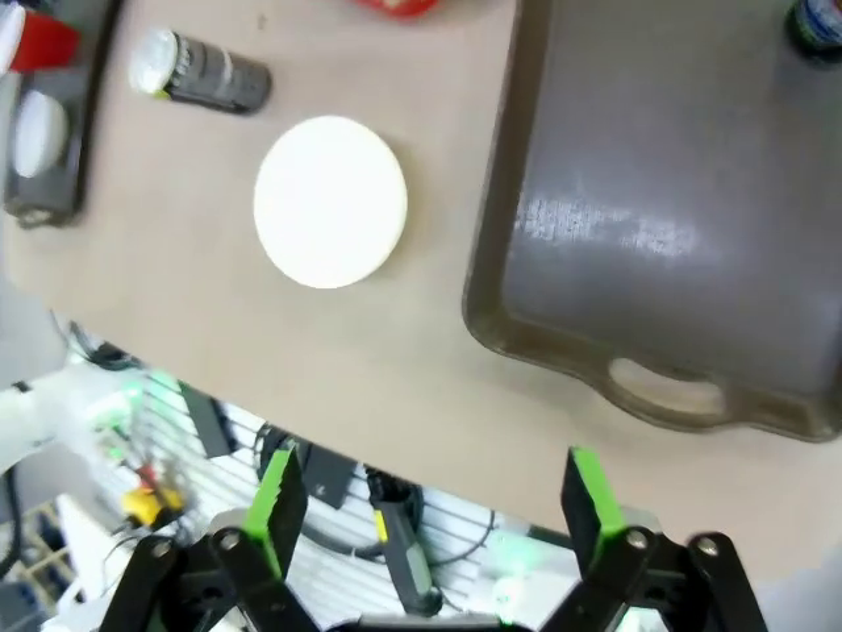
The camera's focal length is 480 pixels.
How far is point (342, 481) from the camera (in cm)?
56.4
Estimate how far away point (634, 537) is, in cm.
9.0
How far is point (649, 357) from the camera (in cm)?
28.9
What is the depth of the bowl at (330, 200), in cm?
31.6
